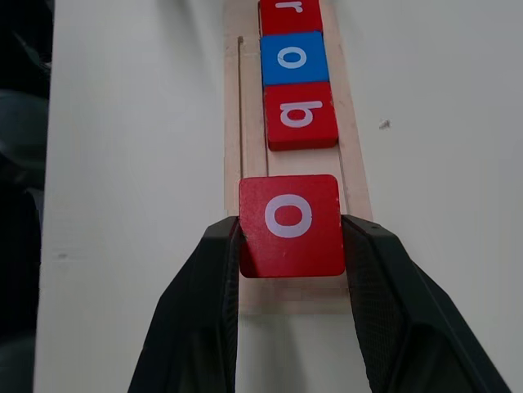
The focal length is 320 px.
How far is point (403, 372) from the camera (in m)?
0.066
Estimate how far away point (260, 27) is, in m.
0.165
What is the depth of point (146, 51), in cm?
19.2
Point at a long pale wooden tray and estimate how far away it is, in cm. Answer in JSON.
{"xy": [295, 292], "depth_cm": 12.9}
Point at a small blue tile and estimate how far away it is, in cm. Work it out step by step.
Position in the image: (288, 71)
Endpoints: (262, 60), (325, 56)
Size in the image = √((325 - 262)² + (60 - 56)²) = 63 px
True size ≈ 3.0 cm
Depth = focal length × true size / size in the image = 320 × 3.0 / 63 = 15.2 cm
